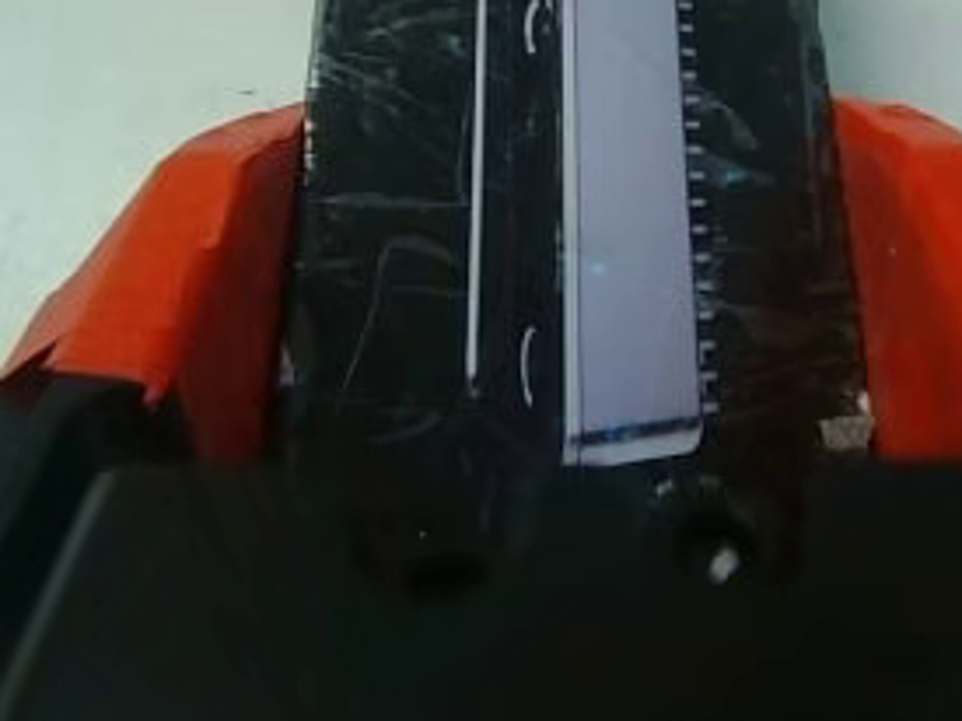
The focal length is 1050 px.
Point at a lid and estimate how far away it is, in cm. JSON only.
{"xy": [571, 15], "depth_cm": 11.8}
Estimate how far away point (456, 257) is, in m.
0.105
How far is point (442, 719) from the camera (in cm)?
4.9
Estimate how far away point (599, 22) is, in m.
0.118
